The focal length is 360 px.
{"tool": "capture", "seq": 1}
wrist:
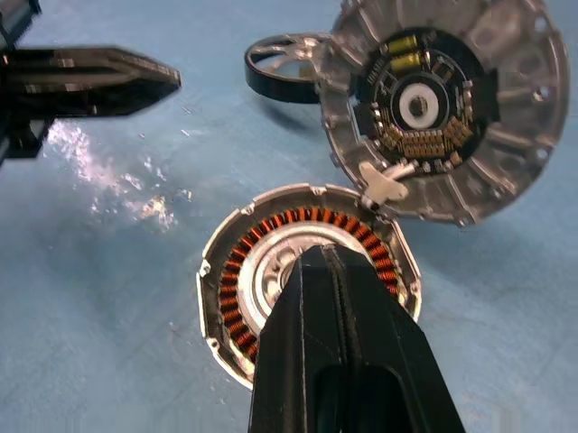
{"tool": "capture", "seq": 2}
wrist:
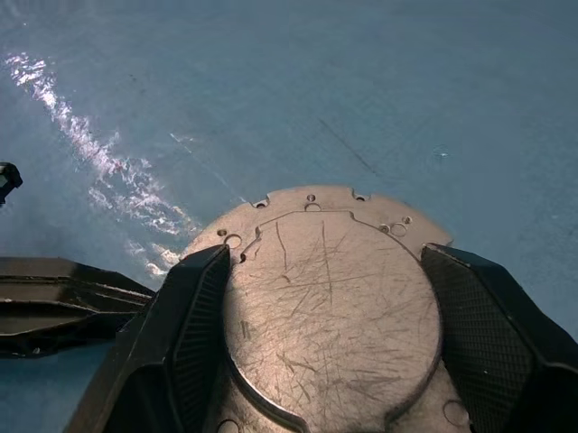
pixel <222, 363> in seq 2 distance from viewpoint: 8.5 centimetres
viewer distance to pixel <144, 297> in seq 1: 19.8 centimetres
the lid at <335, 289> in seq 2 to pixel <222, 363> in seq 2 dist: 3.3 centimetres
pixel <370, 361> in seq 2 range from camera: 7.7 centimetres
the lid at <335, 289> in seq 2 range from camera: 9.0 centimetres
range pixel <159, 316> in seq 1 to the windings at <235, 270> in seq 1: 5.9 centimetres
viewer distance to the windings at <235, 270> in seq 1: 16.7 centimetres
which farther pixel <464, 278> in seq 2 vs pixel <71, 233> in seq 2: Pixel <71, 233> in seq 2
